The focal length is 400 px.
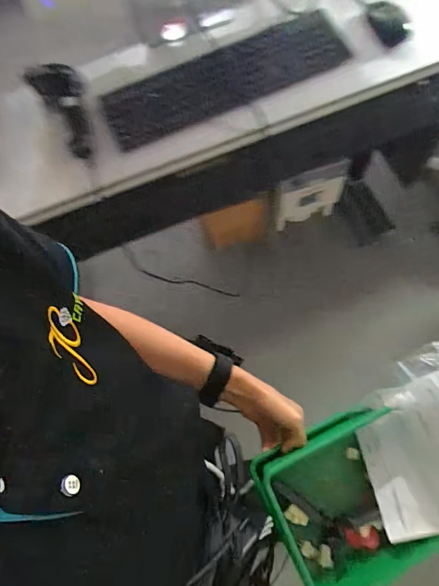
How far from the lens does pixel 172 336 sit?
1.572 feet

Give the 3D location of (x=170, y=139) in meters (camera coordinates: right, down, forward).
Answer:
(-0.090, -0.284, 0.734)

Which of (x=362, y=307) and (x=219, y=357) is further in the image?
(x=362, y=307)

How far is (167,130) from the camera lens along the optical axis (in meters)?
0.74

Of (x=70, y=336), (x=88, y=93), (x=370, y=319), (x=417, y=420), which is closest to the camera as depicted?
(x=70, y=336)

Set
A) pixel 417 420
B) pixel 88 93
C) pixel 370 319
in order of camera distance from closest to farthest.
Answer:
1. pixel 417 420
2. pixel 88 93
3. pixel 370 319

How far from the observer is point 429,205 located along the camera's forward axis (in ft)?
4.88

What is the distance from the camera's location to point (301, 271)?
162.7 centimetres

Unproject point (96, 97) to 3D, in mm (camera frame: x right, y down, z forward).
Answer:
(-222, -350, 714)

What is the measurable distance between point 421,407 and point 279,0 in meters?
0.93

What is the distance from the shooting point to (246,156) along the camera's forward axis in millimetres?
766

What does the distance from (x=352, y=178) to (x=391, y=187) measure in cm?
14.0

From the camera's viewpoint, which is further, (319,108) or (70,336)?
(319,108)

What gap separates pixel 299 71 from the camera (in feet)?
2.52

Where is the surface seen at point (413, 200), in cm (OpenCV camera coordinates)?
(72.8, -34.7, 149.1)

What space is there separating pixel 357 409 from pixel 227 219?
0.94 m

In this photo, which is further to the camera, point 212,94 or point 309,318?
point 309,318

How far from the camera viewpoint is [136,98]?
0.74 meters

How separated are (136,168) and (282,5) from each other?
22.67 inches

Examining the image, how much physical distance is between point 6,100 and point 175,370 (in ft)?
2.20

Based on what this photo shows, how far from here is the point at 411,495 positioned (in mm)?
455

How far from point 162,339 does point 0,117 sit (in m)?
0.64

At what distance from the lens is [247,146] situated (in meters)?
0.73
